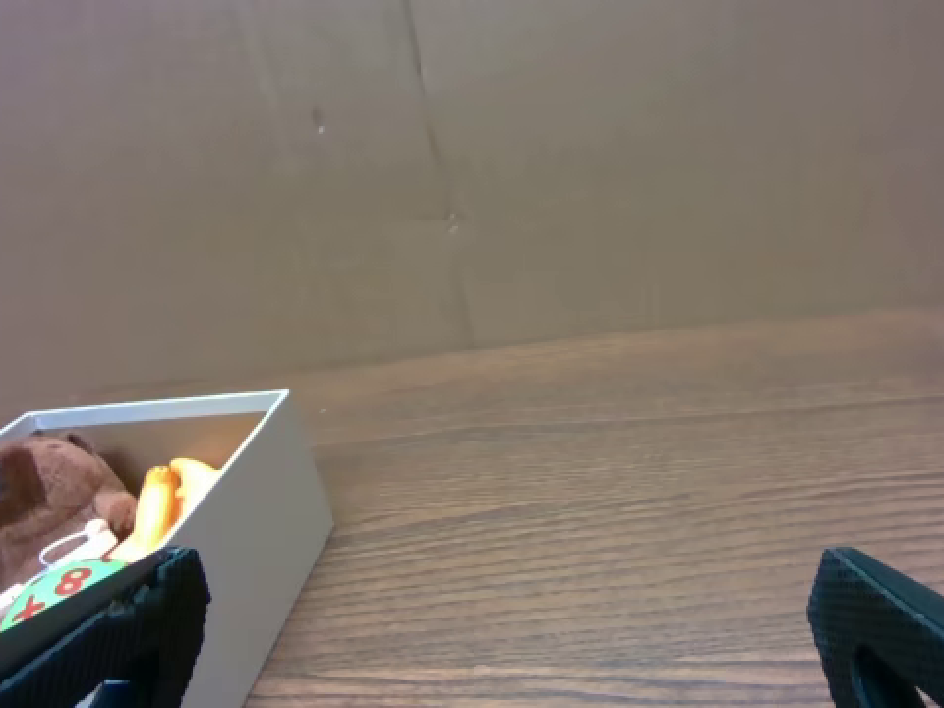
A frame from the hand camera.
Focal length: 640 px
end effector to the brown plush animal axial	0.204 meters
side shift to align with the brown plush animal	Left: 0.256 meters
